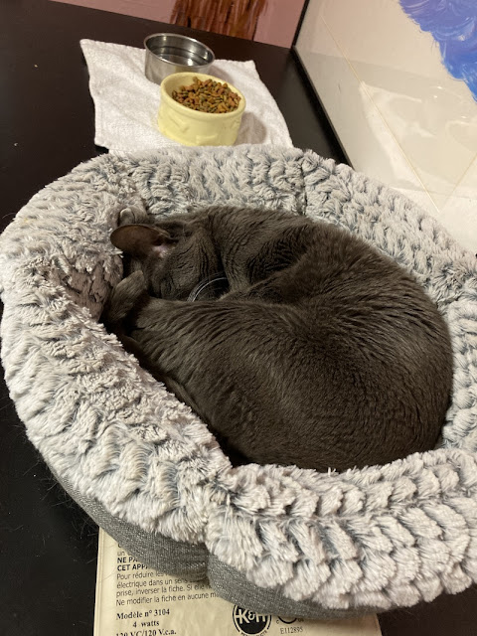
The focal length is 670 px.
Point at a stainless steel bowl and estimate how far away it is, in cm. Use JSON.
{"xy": [175, 56], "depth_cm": 112.7}
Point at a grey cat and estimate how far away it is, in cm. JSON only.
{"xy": [285, 335], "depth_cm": 65.4}
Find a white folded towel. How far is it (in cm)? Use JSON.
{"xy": [142, 99], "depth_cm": 105.3}
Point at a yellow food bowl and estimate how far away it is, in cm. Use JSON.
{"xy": [197, 119], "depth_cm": 93.6}
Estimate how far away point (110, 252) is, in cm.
73.3
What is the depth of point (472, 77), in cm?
76.3
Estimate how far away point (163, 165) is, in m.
0.814
